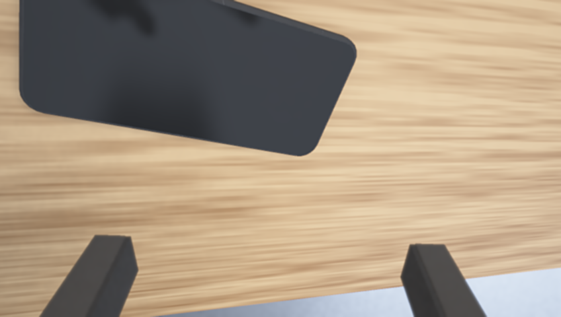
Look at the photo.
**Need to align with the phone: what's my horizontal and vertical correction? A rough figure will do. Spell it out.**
forty-one millimetres to the left; fifteen millimetres up

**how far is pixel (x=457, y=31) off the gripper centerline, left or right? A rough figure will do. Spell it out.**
ninety-seven millimetres to the right

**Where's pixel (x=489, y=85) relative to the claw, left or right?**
right

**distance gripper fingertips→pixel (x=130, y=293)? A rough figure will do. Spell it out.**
two hundred two millimetres

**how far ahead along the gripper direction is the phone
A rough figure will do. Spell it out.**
ninety-nine millimetres

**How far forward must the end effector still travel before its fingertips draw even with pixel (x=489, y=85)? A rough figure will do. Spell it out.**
one hundred fifty-one millimetres

